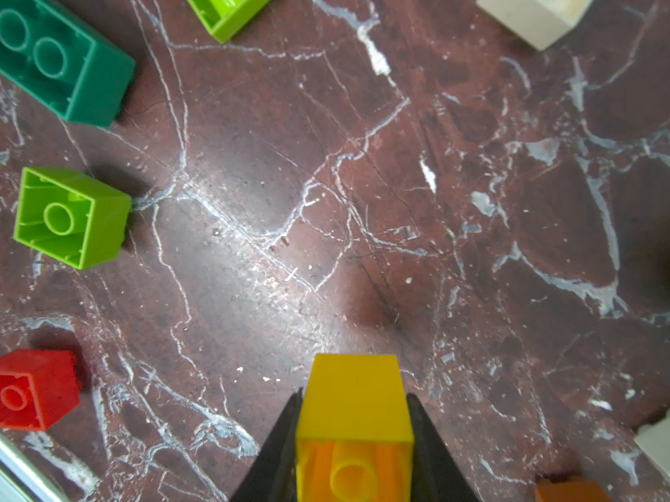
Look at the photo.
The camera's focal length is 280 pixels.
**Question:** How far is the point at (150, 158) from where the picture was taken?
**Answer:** 14.1 centimeters

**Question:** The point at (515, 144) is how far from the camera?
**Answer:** 11.8 centimeters

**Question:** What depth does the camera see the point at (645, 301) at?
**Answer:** 12.5 centimeters

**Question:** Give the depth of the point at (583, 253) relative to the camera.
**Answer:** 12.4 centimeters

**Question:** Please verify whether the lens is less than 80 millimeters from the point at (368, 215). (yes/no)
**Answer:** No

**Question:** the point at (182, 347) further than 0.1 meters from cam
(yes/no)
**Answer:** Yes

